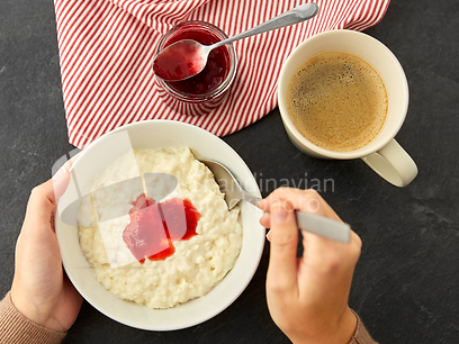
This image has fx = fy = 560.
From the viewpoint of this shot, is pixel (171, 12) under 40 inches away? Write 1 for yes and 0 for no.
1
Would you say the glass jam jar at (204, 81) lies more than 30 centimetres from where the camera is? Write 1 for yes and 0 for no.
1
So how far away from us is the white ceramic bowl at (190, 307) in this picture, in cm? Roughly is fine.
I'd estimate 42 centimetres.
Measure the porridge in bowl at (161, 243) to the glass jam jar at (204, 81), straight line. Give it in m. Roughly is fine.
Best guess: 0.13 metres.
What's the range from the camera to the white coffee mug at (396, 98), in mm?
The white coffee mug at (396, 98) sits about 406 millimetres away.
